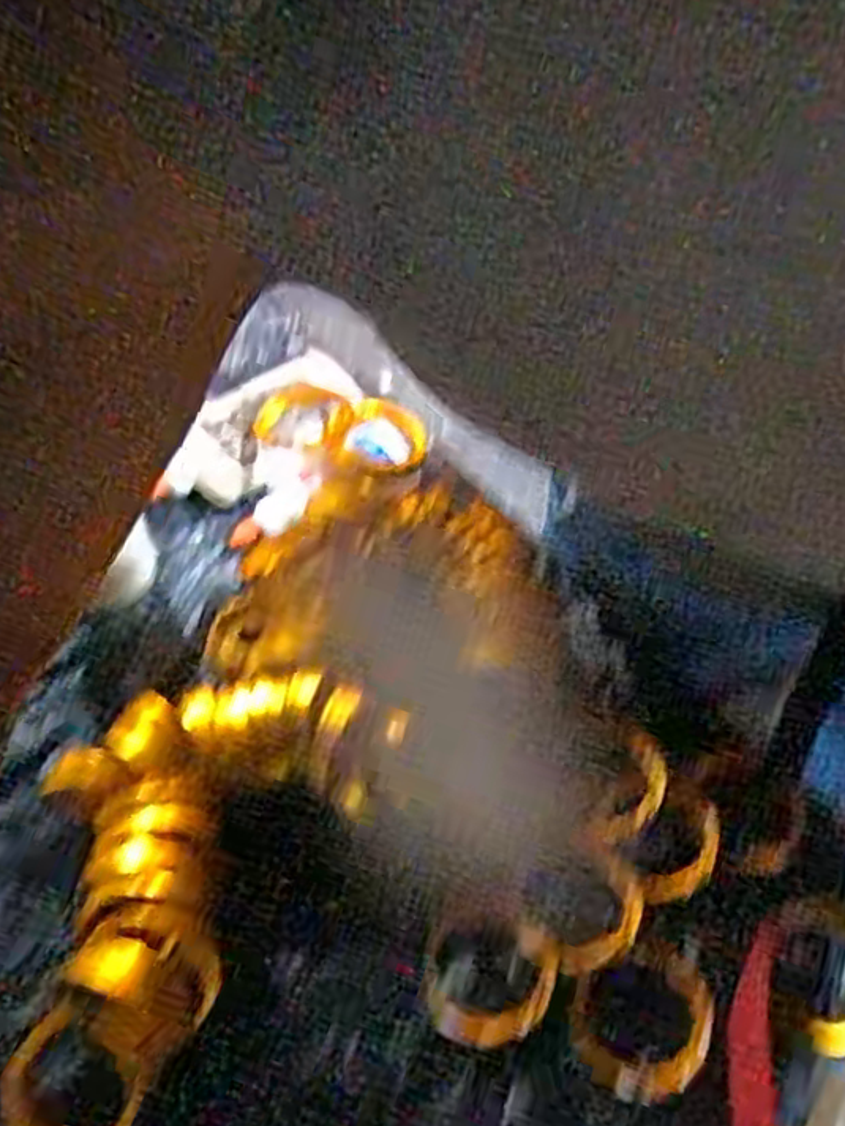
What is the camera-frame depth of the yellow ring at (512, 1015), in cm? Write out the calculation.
Edge pixels: (421, 985), (555, 985)
Actual span across the line of sight ≈ 7.2 cm
Apparent span = 555 − 421 = 134 px
Focal length ≈ 1010 px
Depth = focal length × actual span / apparent span = 1010 × 7.2 / 134 = 54.3 cm
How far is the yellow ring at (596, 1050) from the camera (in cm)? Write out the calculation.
Edge pixels: (642, 944), (642, 1104)
Actual span across the line of sight ≈ 8.5 cm
Apparent span = 1104 − 944 = 160 px
Depth = focal length × actual span / apparent span = 1010 × 8.5 / 160 = 53.7 cm
